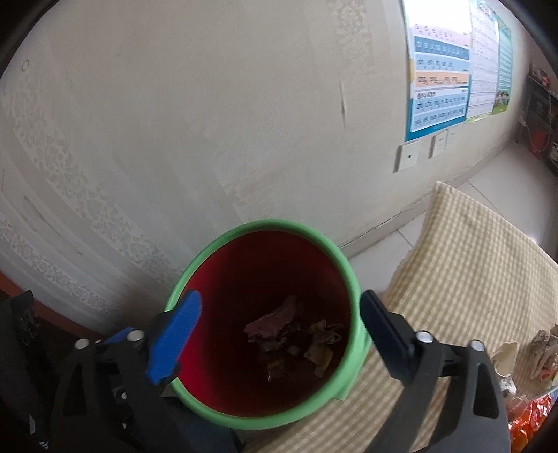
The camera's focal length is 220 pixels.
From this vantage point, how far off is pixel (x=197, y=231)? 410 mm
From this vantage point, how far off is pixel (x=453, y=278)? 195 mm
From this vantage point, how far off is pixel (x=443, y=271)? 204 mm
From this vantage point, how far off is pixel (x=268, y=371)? 341 mm
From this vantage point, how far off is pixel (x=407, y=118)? 392 mm
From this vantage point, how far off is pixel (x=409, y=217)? 735 mm
